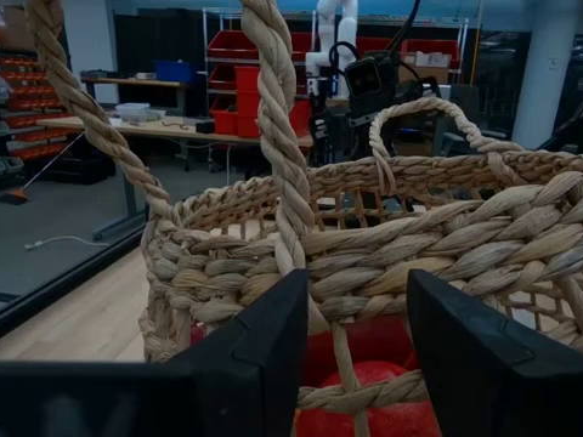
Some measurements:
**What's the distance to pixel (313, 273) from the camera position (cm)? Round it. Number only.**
13

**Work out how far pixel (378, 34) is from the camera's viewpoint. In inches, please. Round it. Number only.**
172

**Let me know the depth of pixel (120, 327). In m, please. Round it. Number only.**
0.44

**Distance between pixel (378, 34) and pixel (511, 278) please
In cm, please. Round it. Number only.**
481

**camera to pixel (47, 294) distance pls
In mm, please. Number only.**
478

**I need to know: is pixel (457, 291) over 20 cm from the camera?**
no

